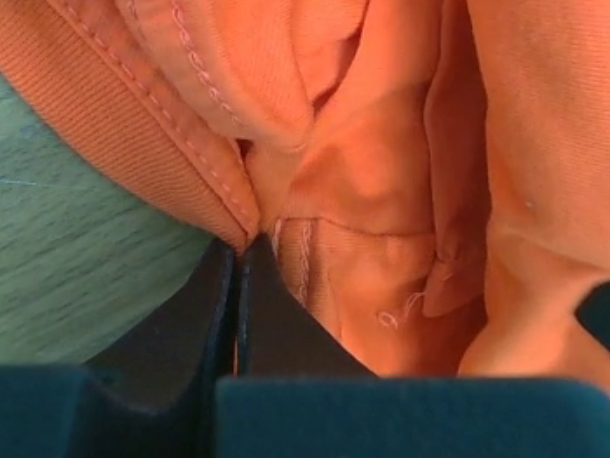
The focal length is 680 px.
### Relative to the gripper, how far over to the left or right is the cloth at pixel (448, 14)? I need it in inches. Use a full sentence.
With respect to the gripper tips, the lateral displacement of the cloth at pixel (448, 14) is 1.7 in right.

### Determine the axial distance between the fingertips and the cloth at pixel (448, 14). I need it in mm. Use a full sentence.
Looking down the gripper's axis, the fingertips are behind the cloth at pixel (448, 14) by 29 mm.

